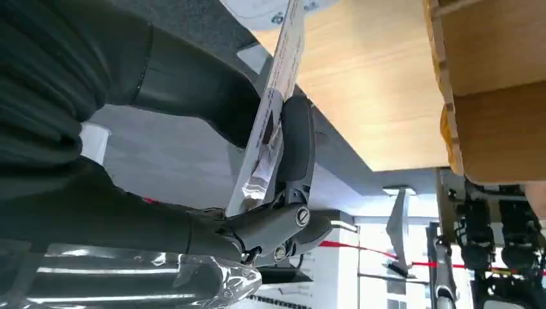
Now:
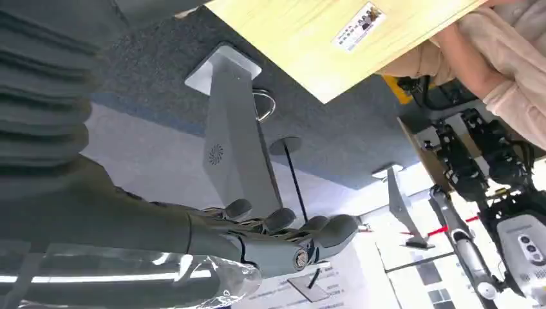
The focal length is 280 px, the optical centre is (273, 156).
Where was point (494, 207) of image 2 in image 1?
[490, 281]
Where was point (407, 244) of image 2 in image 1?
[389, 265]
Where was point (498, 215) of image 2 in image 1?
[490, 290]
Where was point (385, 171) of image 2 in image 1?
[397, 191]
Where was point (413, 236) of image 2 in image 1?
[397, 261]
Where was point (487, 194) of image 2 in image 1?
[489, 266]
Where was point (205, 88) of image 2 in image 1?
[255, 65]
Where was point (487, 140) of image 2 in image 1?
[514, 217]
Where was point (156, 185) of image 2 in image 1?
[176, 131]
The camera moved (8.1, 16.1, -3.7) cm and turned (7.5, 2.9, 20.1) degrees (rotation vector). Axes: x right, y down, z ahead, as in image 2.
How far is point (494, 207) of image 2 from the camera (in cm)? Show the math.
In image 1: (490, 281)
Lens distortion: small
Corrected for the turn = (490, 281) rotated by (-7.5, -2.9, -20.1) degrees = (514, 238)
Parallax in y = 238 - 207 = 31 px
Pixels from centre = 238 - 156 = 82 px
Depth = (focal length × move down - pixels from centre × move ahead) / parallax = (280 × 16.1 - 82 × (-3.7)) / 31 = (4508 - (-303.4)) / 31 = 4811.4 / 31 = 155.2 cm
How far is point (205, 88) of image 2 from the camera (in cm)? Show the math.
In image 1: (255, 65)
Lens distortion: small
Corrected for the turn = (255, 65) rotated by (-7.5, -2.9, -20.1) degrees = (218, 117)
Parallax in y = 117 - 88 = 29 px
Pixels from centre = 117 - 156 = -39 px
Depth = (focal length × move down - pixels from centre × move ahead) / parallax = (280 × 16.1 - (-39) × (-3.7)) / 29 = (4508 - 144.3) / 29 = 4363.7 / 29 = 150.5 cm
